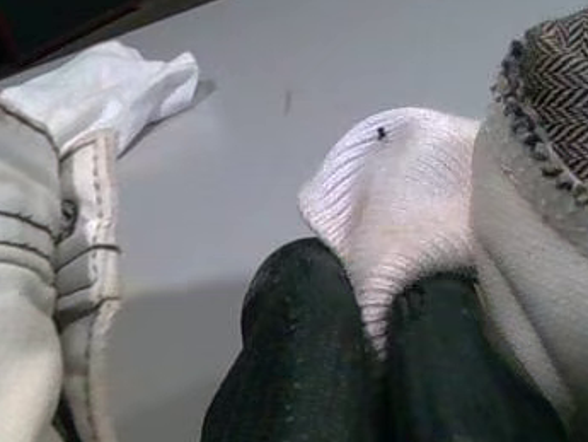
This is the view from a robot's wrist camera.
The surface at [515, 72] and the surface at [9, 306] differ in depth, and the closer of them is the surface at [515, 72].
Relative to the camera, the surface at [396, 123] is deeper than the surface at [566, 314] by 3 centimetres.
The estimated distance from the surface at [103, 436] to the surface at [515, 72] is 9 centimetres.
